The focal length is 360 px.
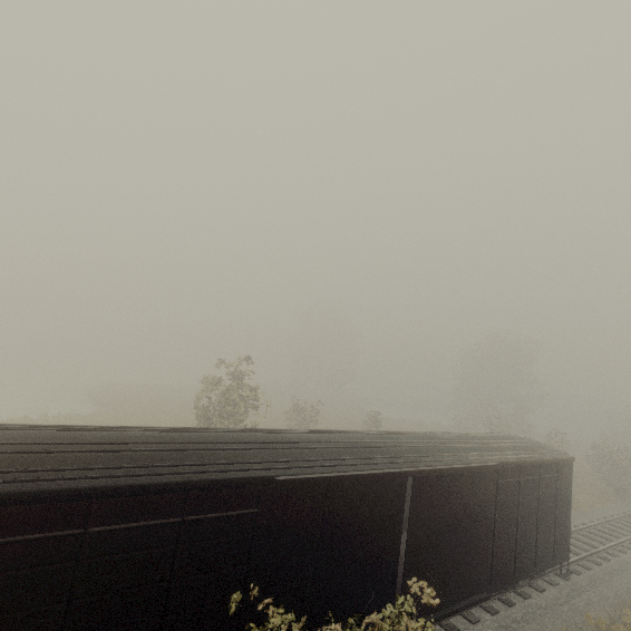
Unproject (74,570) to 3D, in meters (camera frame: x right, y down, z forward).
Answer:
(-3.30, 3.49, 5.00)

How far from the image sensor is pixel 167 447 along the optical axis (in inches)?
265

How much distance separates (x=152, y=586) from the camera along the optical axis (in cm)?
558

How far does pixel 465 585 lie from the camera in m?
9.96

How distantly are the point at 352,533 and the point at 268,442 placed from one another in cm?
260

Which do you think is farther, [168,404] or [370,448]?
[168,404]

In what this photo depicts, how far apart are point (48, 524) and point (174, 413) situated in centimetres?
3220

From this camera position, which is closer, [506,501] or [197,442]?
[197,442]

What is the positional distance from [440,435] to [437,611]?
4.88 metres

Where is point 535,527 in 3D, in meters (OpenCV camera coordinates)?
(7.31, 7.08, 12.17)

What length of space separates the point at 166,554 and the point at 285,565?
233cm

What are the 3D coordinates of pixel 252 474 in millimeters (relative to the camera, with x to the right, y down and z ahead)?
(-1141, 2885, 6561)

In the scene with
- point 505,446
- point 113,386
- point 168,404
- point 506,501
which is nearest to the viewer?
point 506,501

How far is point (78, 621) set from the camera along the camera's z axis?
5.05m

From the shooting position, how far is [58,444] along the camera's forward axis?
5.91 metres

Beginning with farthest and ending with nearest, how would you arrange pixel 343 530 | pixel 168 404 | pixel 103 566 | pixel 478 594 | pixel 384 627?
pixel 168 404
pixel 478 594
pixel 343 530
pixel 384 627
pixel 103 566

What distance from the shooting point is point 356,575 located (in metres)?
7.79

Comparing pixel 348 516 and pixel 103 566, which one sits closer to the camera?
pixel 103 566

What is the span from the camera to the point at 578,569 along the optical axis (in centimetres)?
1545

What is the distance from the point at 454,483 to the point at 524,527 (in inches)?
170

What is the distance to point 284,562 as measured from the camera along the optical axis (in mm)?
6860
